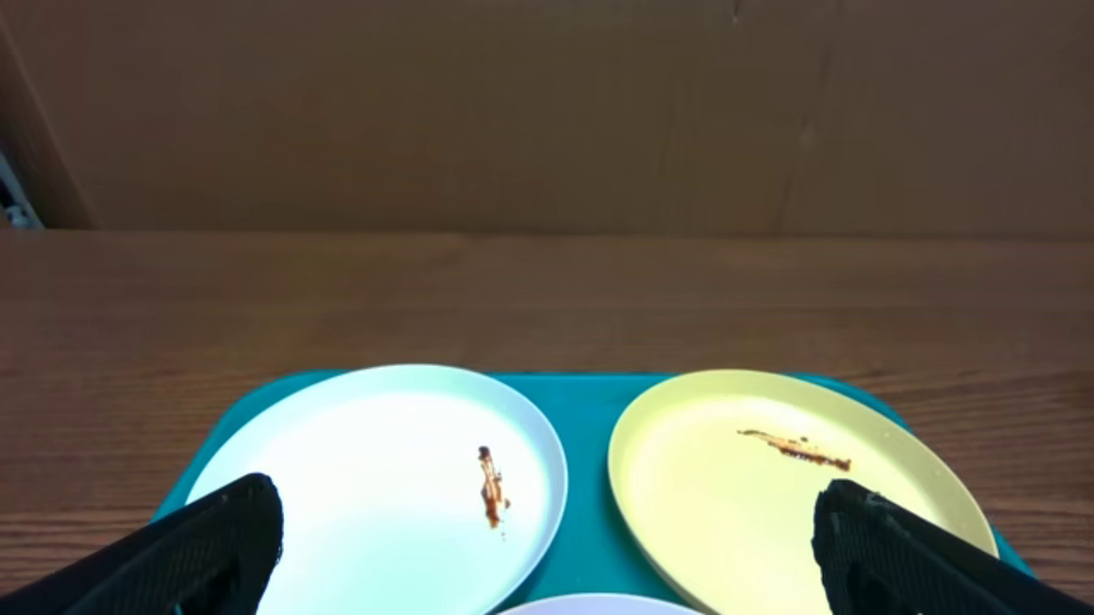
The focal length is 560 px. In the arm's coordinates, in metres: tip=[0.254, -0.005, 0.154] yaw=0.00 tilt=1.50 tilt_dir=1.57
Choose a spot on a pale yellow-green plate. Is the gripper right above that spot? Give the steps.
Pale yellow-green plate: pixel (715, 496)
Where the gripper would land: below the image
Offset right in the image: about 0.097 m
Offset up in the image: about 0.144 m
Image right, in the arm's axes = (cos(yaw), sin(yaw)) = (cos(0.00), sin(0.00)) = (1.000, 0.000)
Image up, in the arm's axes = (-sin(yaw), cos(yaw)) = (0.000, 1.000)
Move = offset right * image right + offset up * image up = 0.097 * (1.000, 0.000) + 0.144 * (0.000, 1.000) = (0.097, 0.144) m
Goal = tip + move = (0.254, -0.005) + (0.097, 0.144) = (0.351, 0.139) m
Distance to move = sqrt(0.097^2 + 0.144^2) = 0.174 m
Lined up (within 0.02 m)? 0.174 >= 0.02, so no
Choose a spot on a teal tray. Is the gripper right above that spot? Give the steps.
Teal tray: pixel (594, 562)
Where the gripper would land: below the image
Offset right in the image: about 0.029 m
Offset up in the image: about 0.102 m
Image right, in the arm's axes = (cos(yaw), sin(yaw)) = (cos(0.00), sin(0.00)) = (1.000, 0.000)
Image up, in the arm's axes = (-sin(yaw), cos(yaw)) = (0.000, 1.000)
Move = offset right * image right + offset up * image up = 0.029 * (1.000, 0.000) + 0.102 * (0.000, 1.000) = (0.029, 0.102) m
Goal = tip + move = (0.254, -0.005) + (0.029, 0.102) = (0.283, 0.097) m
Distance to move = sqrt(0.029^2 + 0.102^2) = 0.106 m
Lined up (within 0.02 m)? 0.106 >= 0.02, so no
